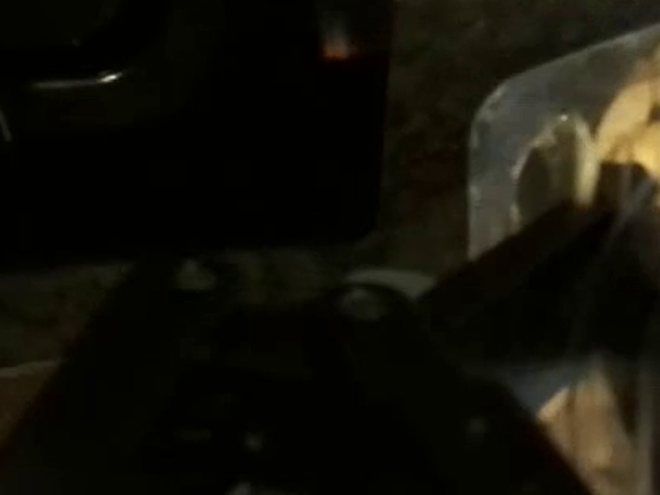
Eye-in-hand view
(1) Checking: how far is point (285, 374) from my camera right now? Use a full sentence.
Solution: From where the picture was taken, point (285, 374) is about 0.117 meters away.
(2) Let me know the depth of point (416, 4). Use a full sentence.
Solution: The distance from the camera to point (416, 4) is 0.393 meters.
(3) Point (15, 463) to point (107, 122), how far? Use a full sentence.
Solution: The Euclidean distance from point (15, 463) to point (107, 122) measures 0.264 meters.
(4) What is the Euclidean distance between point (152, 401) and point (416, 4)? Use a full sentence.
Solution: The real-world distance between point (152, 401) and point (416, 4) is approximately 0.303 meters.
